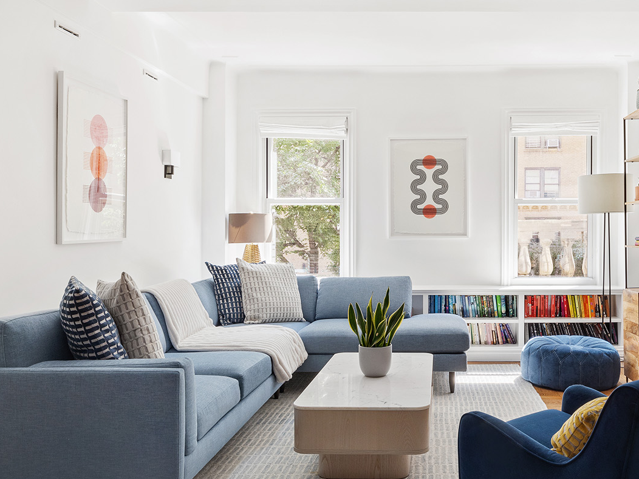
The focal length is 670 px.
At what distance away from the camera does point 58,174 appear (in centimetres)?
392

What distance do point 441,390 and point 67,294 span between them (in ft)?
8.68

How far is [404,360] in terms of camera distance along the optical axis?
12.9ft

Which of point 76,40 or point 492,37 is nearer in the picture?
point 76,40

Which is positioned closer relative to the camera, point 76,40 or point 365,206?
point 76,40

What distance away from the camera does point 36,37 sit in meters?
3.74

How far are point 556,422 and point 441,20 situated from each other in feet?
10.3

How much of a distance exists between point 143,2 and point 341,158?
8.17ft

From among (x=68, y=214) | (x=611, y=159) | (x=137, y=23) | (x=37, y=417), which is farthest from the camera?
(x=611, y=159)

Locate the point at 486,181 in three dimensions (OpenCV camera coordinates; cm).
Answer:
(155, -53, 601)

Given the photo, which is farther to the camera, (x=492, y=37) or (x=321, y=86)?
(x=321, y=86)

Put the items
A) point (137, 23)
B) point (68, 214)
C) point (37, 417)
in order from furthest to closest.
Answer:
point (137, 23), point (68, 214), point (37, 417)

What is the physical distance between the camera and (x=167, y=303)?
4238mm

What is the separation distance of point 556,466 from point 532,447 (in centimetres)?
10

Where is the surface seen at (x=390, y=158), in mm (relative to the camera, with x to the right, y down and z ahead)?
(670, -747, 6151)

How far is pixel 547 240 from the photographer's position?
19.5ft

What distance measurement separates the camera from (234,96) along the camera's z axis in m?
6.35

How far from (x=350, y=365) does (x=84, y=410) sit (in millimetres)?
1570

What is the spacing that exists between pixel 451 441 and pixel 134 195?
8.82 ft

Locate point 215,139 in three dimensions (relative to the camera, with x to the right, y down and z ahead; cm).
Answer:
(-88, -88, 609)

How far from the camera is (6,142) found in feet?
11.6

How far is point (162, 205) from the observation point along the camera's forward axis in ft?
17.3

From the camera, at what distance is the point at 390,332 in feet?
11.4
